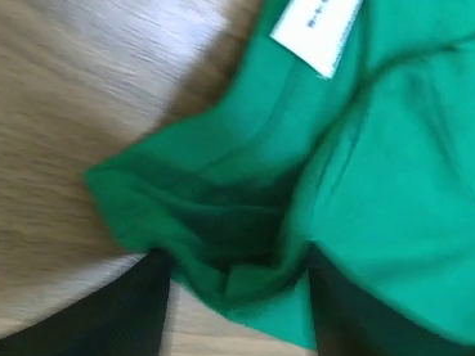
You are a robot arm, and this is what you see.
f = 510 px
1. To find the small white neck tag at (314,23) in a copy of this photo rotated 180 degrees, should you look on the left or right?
left
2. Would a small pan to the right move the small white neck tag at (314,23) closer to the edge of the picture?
no
